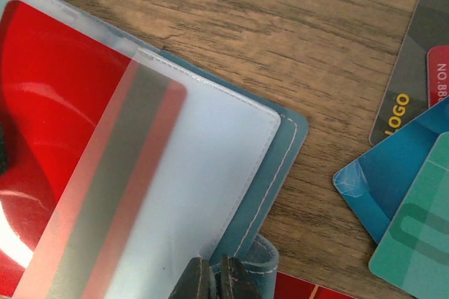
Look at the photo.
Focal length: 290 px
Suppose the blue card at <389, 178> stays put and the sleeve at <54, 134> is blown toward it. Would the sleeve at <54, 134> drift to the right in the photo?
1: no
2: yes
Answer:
2
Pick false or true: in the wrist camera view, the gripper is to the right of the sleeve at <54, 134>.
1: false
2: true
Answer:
2
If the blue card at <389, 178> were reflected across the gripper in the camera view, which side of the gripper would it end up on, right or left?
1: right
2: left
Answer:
2
